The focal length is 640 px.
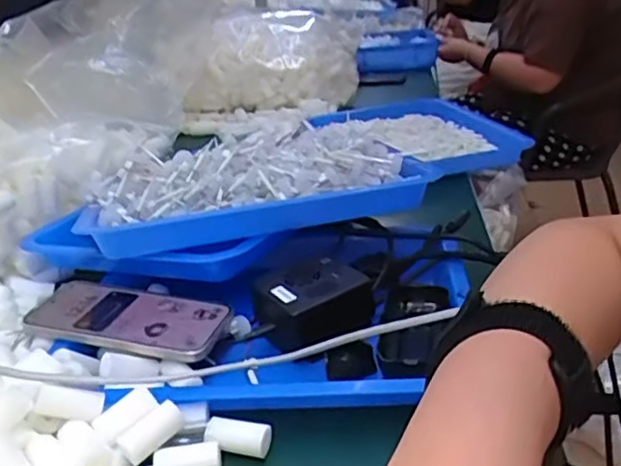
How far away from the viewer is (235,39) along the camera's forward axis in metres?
1.141

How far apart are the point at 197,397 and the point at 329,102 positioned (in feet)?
2.797

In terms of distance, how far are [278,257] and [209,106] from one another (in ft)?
2.163

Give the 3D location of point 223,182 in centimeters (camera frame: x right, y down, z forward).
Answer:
(-8.6, -5.0, 63.3)

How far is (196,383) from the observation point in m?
0.446

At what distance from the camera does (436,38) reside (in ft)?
6.070

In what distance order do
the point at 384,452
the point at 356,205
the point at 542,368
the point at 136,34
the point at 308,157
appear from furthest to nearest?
the point at 136,34
the point at 308,157
the point at 356,205
the point at 384,452
the point at 542,368

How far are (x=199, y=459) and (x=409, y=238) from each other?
11.08 inches

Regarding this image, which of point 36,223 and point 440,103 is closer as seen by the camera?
point 36,223

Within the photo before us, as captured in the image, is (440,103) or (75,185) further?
(440,103)

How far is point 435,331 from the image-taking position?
0.493 metres

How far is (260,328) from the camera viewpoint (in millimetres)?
504

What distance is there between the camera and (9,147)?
0.672 meters

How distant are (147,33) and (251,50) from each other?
0.185m

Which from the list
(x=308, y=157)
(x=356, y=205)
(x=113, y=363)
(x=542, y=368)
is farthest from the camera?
(x=308, y=157)

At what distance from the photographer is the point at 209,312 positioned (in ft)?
1.733

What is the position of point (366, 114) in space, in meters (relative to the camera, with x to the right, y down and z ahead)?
(0.104, -0.221, 1.188)

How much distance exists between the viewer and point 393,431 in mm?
425

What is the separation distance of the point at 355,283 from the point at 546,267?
0.230 metres

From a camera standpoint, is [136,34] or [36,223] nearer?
[36,223]

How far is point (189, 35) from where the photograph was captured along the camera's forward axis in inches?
44.67

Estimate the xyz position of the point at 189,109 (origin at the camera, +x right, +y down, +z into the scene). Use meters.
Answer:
(-0.237, -0.242, 1.256)

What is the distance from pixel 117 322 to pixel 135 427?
4.95 inches
